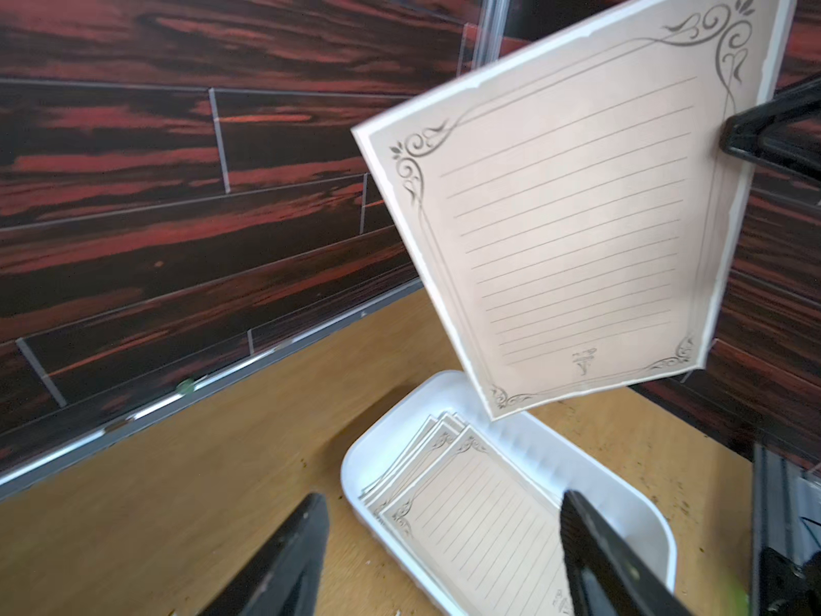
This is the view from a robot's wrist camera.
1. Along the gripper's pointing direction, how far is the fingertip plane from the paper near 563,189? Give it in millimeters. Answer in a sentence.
Along the gripper's pointing direction, the paper near 563,189 lies ahead of the fingertips by 133 mm.
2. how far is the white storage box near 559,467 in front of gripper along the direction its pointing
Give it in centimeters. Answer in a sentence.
The approach-axis offset between the TCP and the white storage box near 559,467 is 27.2 cm.
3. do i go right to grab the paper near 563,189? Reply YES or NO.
YES.
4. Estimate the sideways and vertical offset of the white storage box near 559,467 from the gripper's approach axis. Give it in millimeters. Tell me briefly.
You'd move 170 mm to the right and 305 mm down.
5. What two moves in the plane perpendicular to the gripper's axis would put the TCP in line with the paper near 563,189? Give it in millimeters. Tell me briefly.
You'd move 69 mm to the right and 59 mm up.
